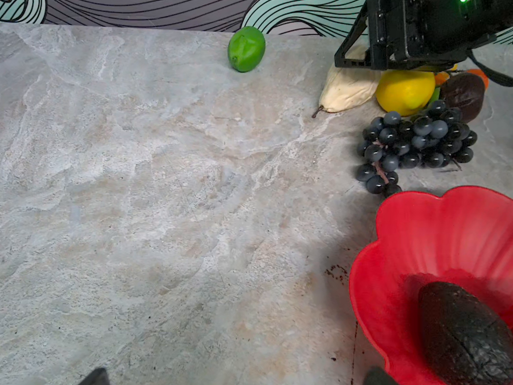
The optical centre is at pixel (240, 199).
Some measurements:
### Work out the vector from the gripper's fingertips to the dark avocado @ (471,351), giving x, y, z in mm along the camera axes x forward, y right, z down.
(106, 161, 41)

